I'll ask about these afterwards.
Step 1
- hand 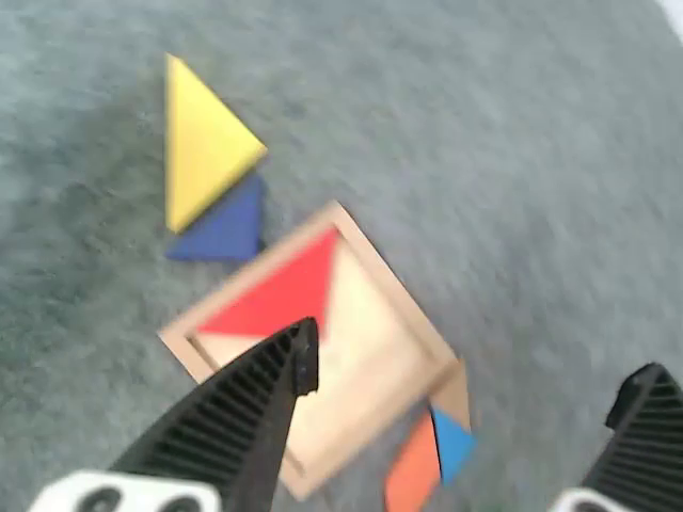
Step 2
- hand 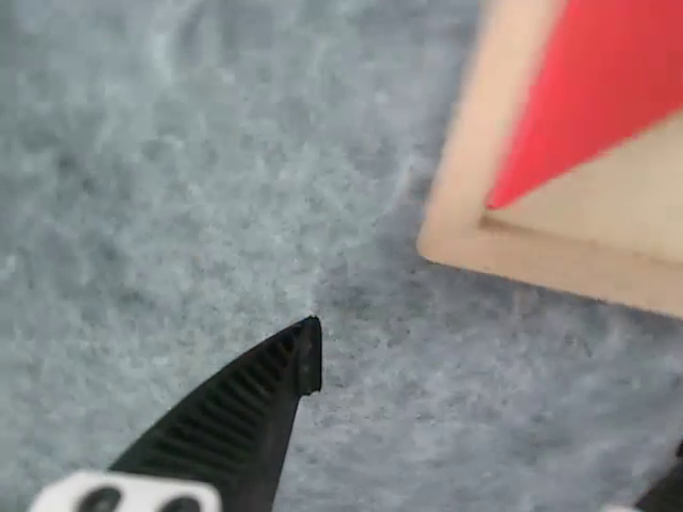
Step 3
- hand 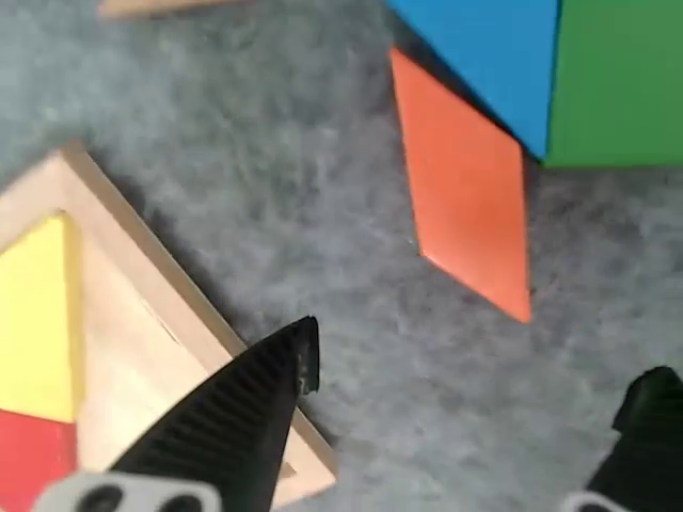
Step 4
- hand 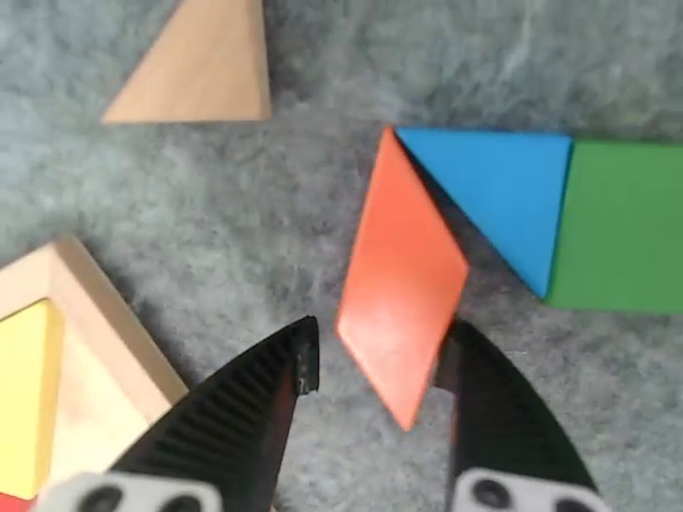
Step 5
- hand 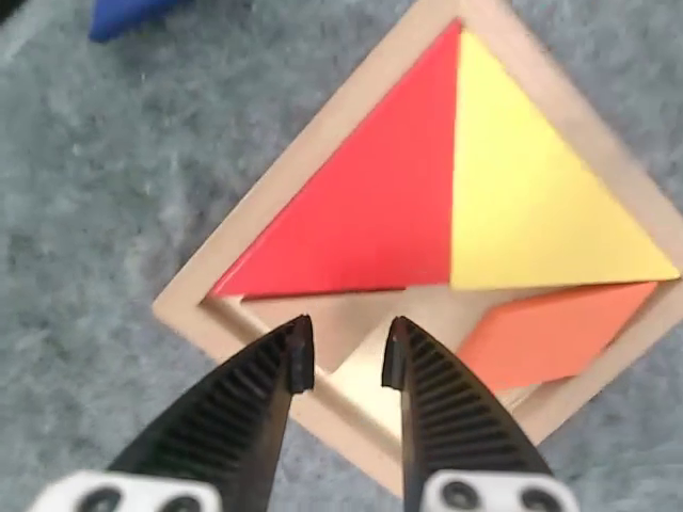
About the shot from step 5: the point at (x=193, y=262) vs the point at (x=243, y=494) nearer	The point at (x=243, y=494).
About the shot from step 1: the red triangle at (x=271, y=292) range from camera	27.0cm.
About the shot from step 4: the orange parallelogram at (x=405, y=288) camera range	10.7cm.
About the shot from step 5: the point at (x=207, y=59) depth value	12.7cm.
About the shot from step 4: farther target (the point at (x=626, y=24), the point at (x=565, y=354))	The point at (x=565, y=354).
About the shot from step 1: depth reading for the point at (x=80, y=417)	25.2cm.
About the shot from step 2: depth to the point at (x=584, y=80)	9.3cm.
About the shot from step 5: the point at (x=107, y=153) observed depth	13.2cm.
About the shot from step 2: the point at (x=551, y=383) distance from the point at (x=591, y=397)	1.3cm.
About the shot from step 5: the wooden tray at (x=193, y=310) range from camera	13.7cm.
